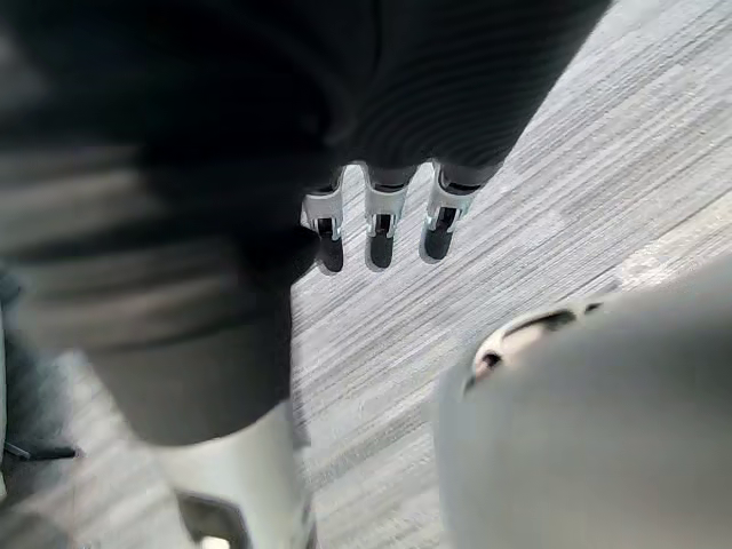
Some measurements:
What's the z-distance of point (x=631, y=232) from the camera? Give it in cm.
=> 50.5 cm.
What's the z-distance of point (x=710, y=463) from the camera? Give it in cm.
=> 16.8 cm.
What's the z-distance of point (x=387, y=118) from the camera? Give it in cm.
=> 6.1 cm.
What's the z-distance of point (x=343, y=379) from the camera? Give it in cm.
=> 61.9 cm.
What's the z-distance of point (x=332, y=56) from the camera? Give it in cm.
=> 4.7 cm.
